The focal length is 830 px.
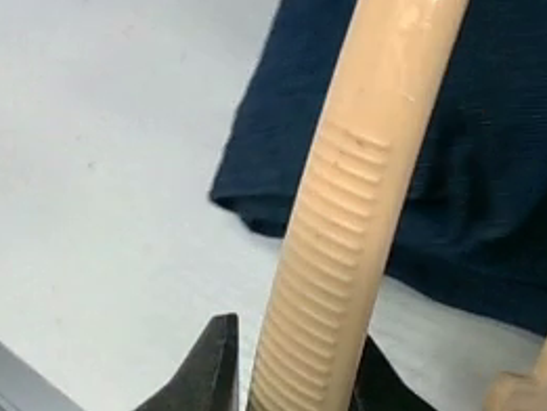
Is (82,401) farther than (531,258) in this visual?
Yes

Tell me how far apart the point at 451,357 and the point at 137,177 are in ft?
0.36

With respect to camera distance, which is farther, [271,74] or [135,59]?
[135,59]

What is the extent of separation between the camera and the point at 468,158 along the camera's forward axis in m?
0.17

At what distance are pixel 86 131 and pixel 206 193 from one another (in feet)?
0.17

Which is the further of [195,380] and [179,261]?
[179,261]

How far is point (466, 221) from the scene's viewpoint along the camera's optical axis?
177 mm

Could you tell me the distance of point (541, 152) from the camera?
0.543 ft

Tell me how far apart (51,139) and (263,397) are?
184 mm

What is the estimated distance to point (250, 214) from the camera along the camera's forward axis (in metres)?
0.22

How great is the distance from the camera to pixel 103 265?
24.7 cm

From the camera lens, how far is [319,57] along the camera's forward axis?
205 millimetres

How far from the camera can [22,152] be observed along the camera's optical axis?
0.27m

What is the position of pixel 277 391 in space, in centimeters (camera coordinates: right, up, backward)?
(0.1, -2.3, -10.1)

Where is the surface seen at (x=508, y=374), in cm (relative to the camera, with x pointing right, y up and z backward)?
(5.3, -3.8, -18.5)

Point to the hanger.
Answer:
(384,105)

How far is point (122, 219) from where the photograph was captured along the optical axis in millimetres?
247

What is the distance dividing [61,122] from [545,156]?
160 millimetres
